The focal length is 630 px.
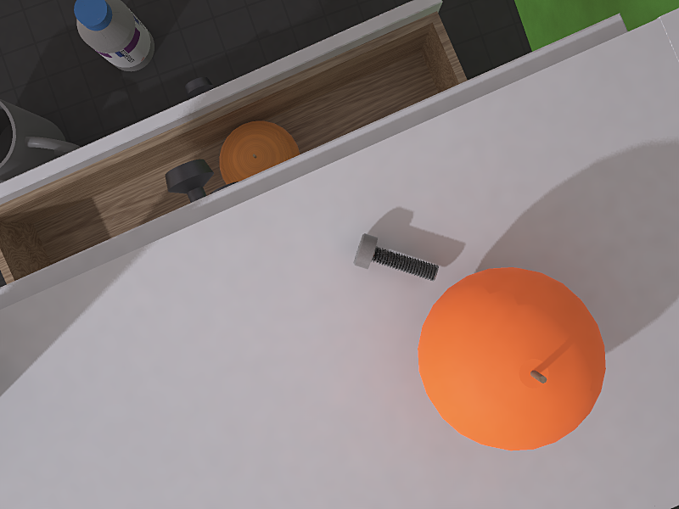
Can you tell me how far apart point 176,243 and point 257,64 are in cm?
43.5

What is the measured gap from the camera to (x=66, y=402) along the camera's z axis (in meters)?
0.291

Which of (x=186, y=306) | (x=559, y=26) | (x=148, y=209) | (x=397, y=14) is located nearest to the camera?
(x=186, y=306)

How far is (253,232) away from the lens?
290 mm

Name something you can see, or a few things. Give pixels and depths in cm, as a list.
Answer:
- bolt (391, 259): 28.0 cm

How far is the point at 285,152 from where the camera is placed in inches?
23.48

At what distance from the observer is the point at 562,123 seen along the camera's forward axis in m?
0.289

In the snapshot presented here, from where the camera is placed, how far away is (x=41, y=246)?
65.7 cm

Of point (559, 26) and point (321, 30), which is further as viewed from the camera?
point (559, 26)

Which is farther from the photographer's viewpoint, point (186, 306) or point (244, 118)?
point (244, 118)

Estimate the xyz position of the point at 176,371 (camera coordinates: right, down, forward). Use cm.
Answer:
(-7.6, 5.4, 29.1)

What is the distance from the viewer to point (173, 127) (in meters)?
0.574

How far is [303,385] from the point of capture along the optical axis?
0.291m

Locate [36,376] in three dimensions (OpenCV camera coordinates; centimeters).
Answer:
(-14.0, 5.6, 29.1)

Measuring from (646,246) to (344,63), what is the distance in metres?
0.362

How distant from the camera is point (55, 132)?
2.156 ft

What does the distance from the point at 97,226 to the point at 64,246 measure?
1.57 inches

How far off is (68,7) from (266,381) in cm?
56.5
